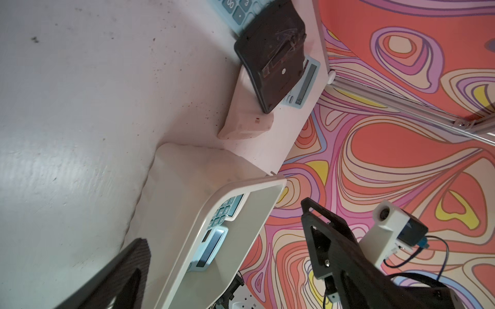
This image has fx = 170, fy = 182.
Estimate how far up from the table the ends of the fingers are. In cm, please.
20.3 cm
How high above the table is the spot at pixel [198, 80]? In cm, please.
0.0 cm
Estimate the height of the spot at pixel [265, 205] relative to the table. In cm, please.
13.2 cm
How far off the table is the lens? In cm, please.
22.4 cm
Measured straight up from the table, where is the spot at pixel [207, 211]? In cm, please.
14.2 cm
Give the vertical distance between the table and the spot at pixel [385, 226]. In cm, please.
29.5 cm
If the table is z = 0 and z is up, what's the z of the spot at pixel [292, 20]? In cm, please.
5.1 cm
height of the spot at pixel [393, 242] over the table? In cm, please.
31.2 cm
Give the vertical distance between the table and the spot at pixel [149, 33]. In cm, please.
0.0 cm
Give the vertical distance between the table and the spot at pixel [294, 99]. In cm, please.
2.8 cm
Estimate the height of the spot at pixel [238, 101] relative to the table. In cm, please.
2.8 cm
